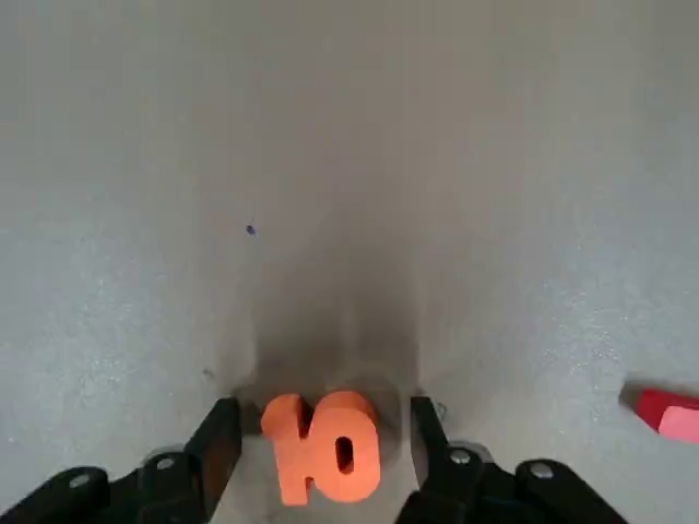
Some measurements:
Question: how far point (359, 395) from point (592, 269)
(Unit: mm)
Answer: 92mm.

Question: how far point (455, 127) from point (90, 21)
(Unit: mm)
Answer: 123mm.

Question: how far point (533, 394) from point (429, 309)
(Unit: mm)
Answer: 50mm.

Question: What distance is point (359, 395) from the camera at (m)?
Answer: 0.152m.

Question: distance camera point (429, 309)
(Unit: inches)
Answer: 5.8in.

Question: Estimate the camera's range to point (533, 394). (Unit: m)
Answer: 0.152m.

